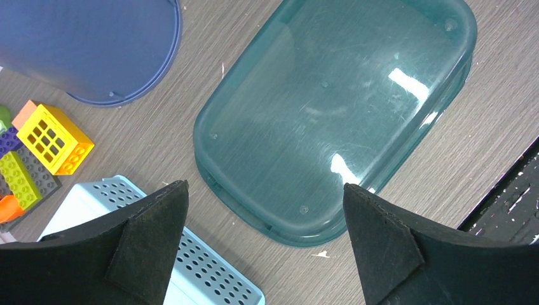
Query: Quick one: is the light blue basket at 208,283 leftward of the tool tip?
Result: Yep
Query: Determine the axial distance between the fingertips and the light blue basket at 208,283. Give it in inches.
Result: About 0.3 inches
